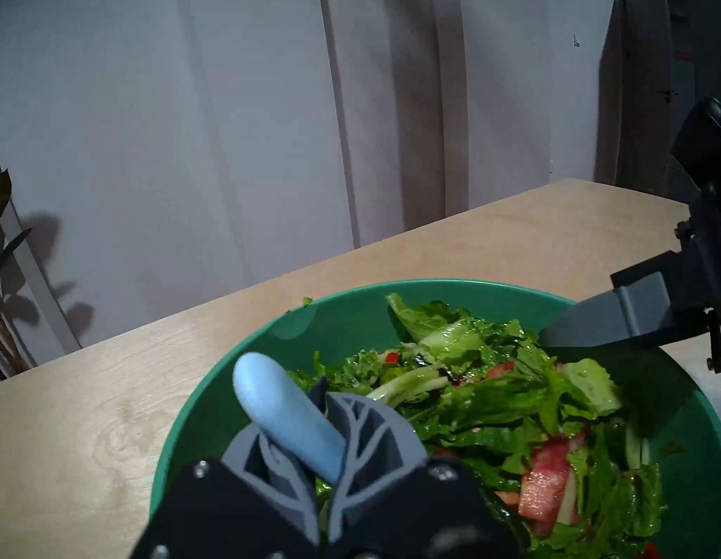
What distance separates the utensil near (292, 412) from the camera? (in cm) 8.9 cm
Say how much deeper the spot at pixel (552, 161) sits than the spot at pixel (16, 454). (in cm) 264.4 cm
Need the closer of the salad near (535, 424) and the spot at pixel (408, 353) to the camera. the salad near (535, 424)
Checking: how far is the spot at pixel (572, 474) from my camera right now? (in cm) 12.6 cm
How much is the distance from the utensil near (292, 412) to the salad near (535, 424)? (in cm) 11.1 cm
Can you tell how much farther the camera is from the spot at pixel (328, 0) than from the spot at pixel (198, 312)? (in cm) 103.7 cm
What's the camera's distance to the spot at pixel (412, 76)? (in cm) 179.9 cm
Find the real distance, not the image one, between the spot at pixel (198, 312) and the spot at pixel (552, 161). (in cm) 322.0 cm
